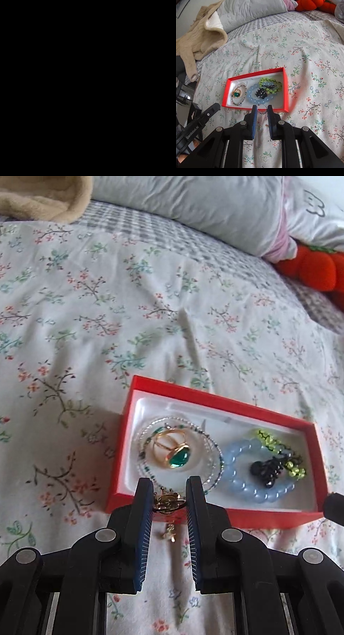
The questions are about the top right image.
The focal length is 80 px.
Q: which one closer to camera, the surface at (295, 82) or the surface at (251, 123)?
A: The surface at (251, 123).
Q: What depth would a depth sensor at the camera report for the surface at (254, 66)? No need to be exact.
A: 11 inches.
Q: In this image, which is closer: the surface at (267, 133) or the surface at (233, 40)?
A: The surface at (267, 133).
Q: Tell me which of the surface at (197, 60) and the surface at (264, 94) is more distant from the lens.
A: The surface at (197, 60).
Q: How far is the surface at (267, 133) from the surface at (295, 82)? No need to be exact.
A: 6 inches.
